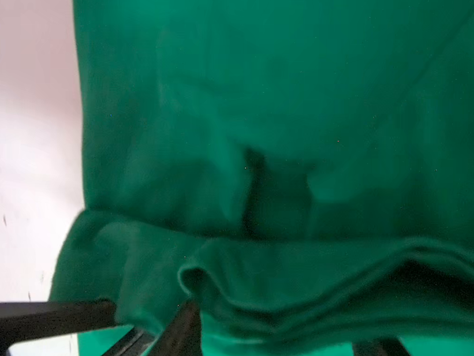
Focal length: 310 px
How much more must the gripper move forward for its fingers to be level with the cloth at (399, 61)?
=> 1.2 inches
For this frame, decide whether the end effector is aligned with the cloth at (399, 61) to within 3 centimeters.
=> No
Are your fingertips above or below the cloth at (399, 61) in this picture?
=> Below
